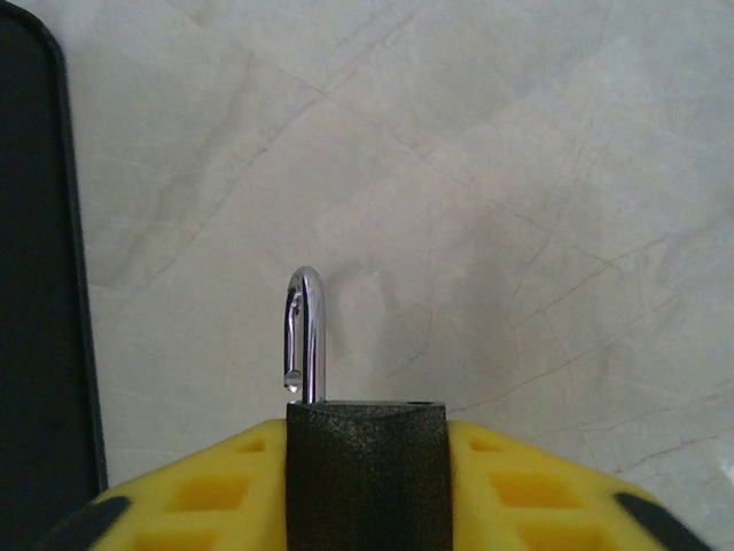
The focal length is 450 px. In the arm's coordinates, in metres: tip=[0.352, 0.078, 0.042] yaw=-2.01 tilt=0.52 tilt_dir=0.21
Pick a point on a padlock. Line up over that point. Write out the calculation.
Padlock: pixel (367, 465)
Spot straight below the gripper: (368, 447)
Error right in the image: about 0.004 m
Error up in the image: about 0.002 m
Image right, in the arm's axes = (cos(yaw), sin(yaw)) = (cos(-2.01), sin(-2.01)) = (-0.425, -0.905)
Image up, in the arm's axes = (-sin(yaw), cos(yaw)) = (0.905, -0.425)
Move = error right * image right + error up * image up = 0.004 * (-0.425, -0.905) + 0.002 * (0.905, -0.425) = (0.000, -0.004) m
Goal = tip + move = (0.352, 0.078) + (0.000, -0.004) = (0.352, 0.074) m
Distance to move = sqrt(0.000^2 + (-0.004)^2) = 0.004 m
Lined up already (within 0.02 m)? 0.004 < 0.02, so yes
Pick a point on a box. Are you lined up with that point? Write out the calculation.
Box: pixel (40, 287)
Spot straight below the gripper: (368, 447)
Error right in the image: about -0.131 m
Error up in the image: about 0.029 m
Image right, in the arm's axes = (cos(yaw), sin(yaw)) = (cos(-2.01), sin(-2.01)) = (-0.425, -0.905)
Image up, in the arm's axes = (-sin(yaw), cos(yaw)) = (0.905, -0.425)
Move = error right * image right + error up * image up = -0.131 * (-0.425, -0.905) + 0.029 * (0.905, -0.425) = (0.082, 0.106) m
Goal = tip + move = (0.352, 0.078) + (0.082, 0.106) = (0.434, 0.184) m
Distance to move = sqrt(0.082^2 + 0.106^2) = 0.134 m
Lined up (within 0.02 m)? 0.134 >= 0.02, so no
